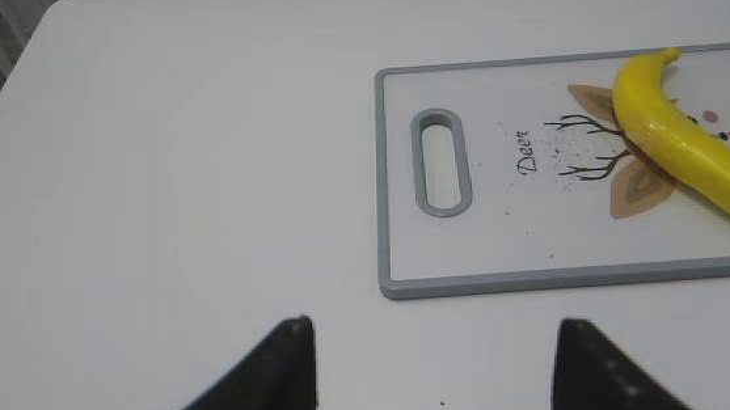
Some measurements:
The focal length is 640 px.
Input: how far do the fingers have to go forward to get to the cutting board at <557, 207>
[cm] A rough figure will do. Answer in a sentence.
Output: Moving straight along its axis, the tool tip reaches the level of the cutting board at <557, 207> after 31 cm.
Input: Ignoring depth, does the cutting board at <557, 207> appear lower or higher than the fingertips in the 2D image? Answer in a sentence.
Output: The cutting board at <557, 207> is higher in the 2D image.
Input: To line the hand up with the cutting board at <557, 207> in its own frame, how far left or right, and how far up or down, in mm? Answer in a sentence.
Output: The alignment correction needed for the cutting board at <557, 207> in the end effector's frame is 89 mm to the right and 92 mm down.
